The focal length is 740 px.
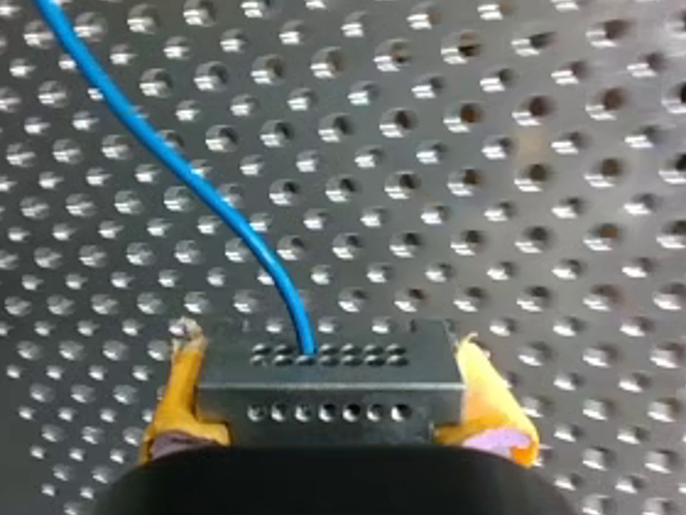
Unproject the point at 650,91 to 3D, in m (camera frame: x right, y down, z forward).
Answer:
(0.086, -0.046, 0.212)

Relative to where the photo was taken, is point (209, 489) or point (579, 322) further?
point (579, 322)

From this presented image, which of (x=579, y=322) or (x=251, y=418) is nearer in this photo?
(x=251, y=418)

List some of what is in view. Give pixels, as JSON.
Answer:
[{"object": "black connector", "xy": [329, 371]}, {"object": "blue cable", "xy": [162, 148]}]

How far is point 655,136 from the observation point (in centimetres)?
21.6

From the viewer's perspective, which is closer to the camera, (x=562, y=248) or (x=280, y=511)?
(x=280, y=511)

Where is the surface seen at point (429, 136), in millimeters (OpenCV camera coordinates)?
(27, -38, 231)

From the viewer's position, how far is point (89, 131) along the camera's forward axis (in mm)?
258

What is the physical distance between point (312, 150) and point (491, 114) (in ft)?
0.19

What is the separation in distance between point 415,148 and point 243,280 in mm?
79

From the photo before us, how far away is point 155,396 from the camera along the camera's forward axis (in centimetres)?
29.4

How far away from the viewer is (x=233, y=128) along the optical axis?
245 millimetres

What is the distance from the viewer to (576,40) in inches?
8.32

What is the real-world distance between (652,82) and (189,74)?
0.14 metres

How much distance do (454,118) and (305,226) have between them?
0.201ft

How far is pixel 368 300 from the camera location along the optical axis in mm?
256

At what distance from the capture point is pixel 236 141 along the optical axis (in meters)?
0.25

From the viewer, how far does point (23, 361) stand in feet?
1.00
